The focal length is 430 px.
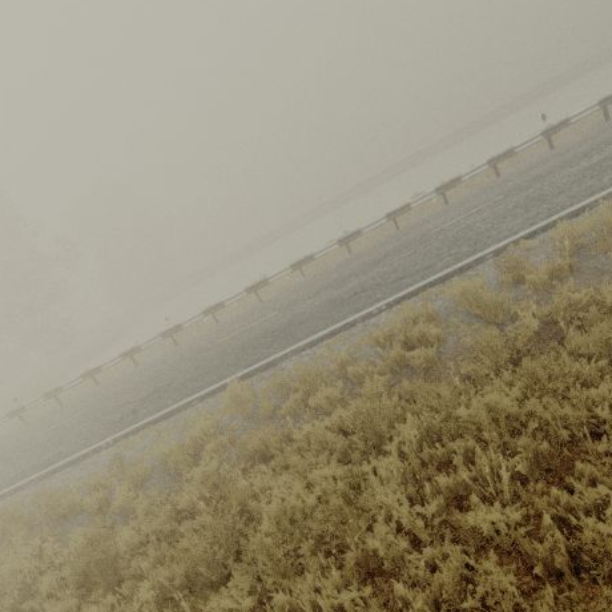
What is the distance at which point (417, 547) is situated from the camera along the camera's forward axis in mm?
3974

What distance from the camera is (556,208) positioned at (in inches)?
401

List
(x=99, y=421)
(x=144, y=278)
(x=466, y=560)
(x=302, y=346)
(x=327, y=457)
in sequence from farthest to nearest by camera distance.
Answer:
(x=144, y=278)
(x=99, y=421)
(x=302, y=346)
(x=327, y=457)
(x=466, y=560)

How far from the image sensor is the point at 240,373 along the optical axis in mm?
10071

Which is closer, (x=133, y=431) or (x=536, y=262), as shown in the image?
(x=536, y=262)

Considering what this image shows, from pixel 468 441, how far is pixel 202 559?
3267mm

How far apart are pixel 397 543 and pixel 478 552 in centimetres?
68

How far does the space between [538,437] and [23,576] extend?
23.9 ft

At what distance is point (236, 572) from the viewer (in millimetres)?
4087

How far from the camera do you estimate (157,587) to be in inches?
185

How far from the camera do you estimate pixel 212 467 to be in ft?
20.0

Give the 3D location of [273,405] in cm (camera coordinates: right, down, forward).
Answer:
(-64, 191, 793)

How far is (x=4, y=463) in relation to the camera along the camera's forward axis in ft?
40.9

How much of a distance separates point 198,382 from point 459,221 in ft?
28.4

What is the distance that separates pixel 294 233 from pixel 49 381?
27582mm

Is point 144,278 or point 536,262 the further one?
point 144,278

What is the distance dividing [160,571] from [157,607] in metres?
0.47

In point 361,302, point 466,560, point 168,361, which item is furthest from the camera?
point 168,361
